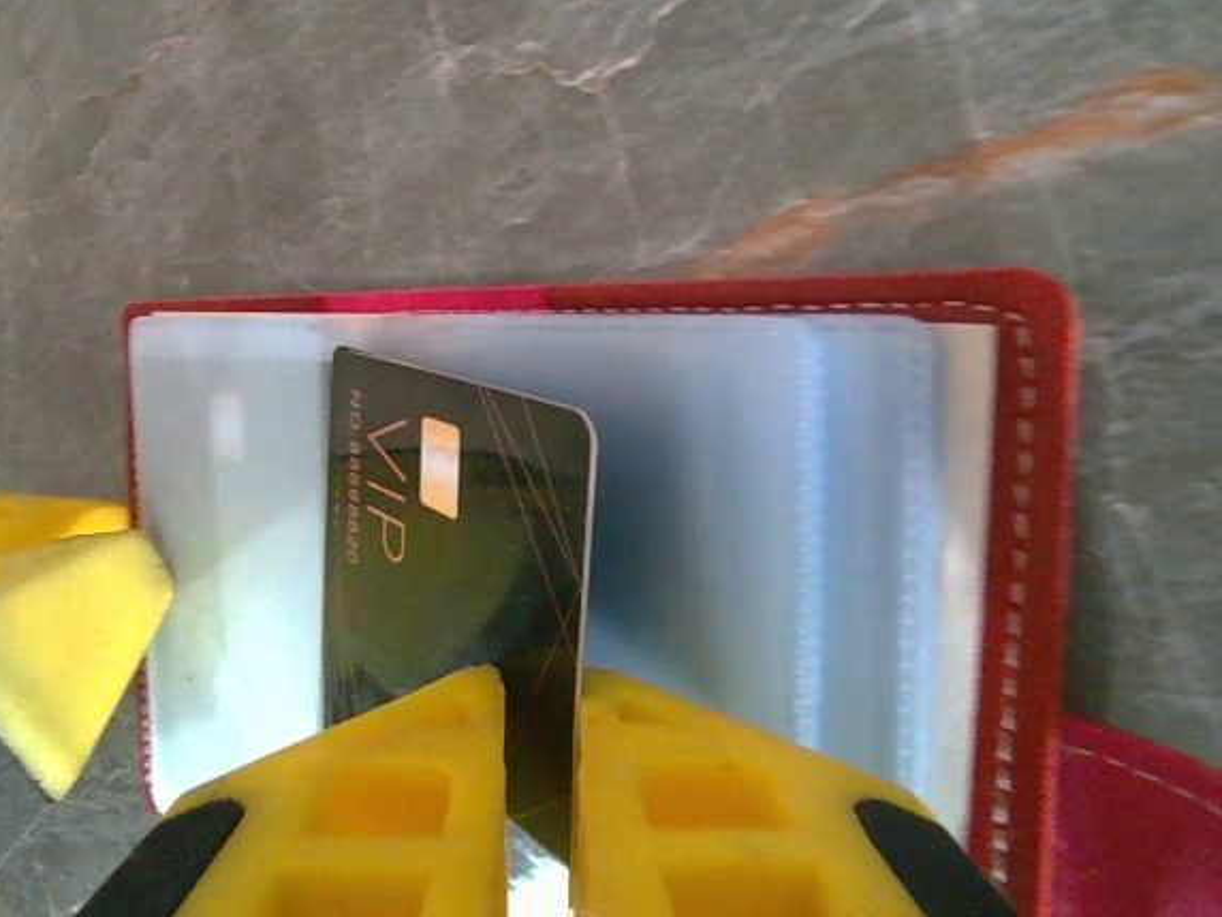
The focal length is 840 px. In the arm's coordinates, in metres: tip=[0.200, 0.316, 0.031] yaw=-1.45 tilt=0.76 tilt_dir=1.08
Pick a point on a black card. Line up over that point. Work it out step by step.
Black card: pixel (460, 479)
Where the gripper would land: (550, 711)
Offset right in the picture ≈ -0.013 m
Offset up in the picture ≈ 0.026 m
Picture right, in the arm's axes = (cos(yaw), sin(yaw)) = (cos(-1.45), sin(-1.45)) = (0.121, -0.993)
Picture up, in the arm's axes = (-sin(yaw), cos(yaw)) = (0.993, 0.121)
Move = offset right * picture right + offset up * picture up = -0.013 * (0.121, -0.993) + 0.026 * (0.993, 0.121) = (0.024, 0.016) m
Goal = tip + move = (0.200, 0.316) + (0.024, 0.016) = (0.224, 0.332) m
Distance to move = sqrt(0.024^2 + 0.016^2) = 0.029 m
Lined up before moving (within 0.02 m)? 0.029 >= 0.02, so no
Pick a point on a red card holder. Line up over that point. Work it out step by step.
Red card holder: pixel (1020, 302)
Where the gripper would land: (550, 711)
Offset right in the picture ≈ 0.043 m
Offset up in the picture ≈ 0.045 m
Picture right, in the arm's axes = (cos(yaw), sin(yaw)) = (cos(-1.45), sin(-1.45)) = (0.121, -0.993)
Picture up, in the arm's axes = (-sin(yaw), cos(yaw)) = (0.993, 0.121)
Move = offset right * picture right + offset up * picture up = 0.043 * (0.121, -0.993) + 0.045 * (0.993, 0.121) = (0.050, -0.037) m
Goal = tip + move = (0.200, 0.316) + (0.050, -0.037) = (0.250, 0.279) m
Distance to move = sqrt(0.050^2 + (-0.037)^2) = 0.062 m
Lined up before moving (within 0.02 m)? 0.062 >= 0.02, so no
